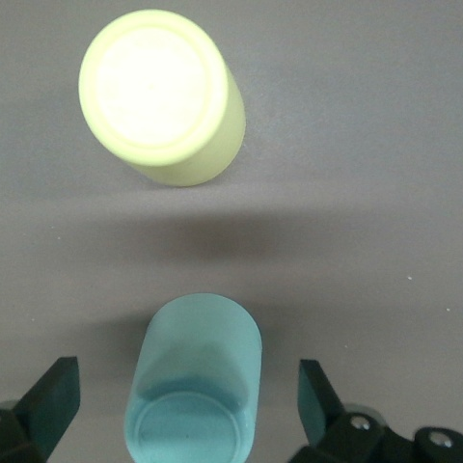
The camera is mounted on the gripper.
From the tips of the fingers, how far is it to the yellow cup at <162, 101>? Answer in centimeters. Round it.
11
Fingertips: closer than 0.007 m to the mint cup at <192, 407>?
no
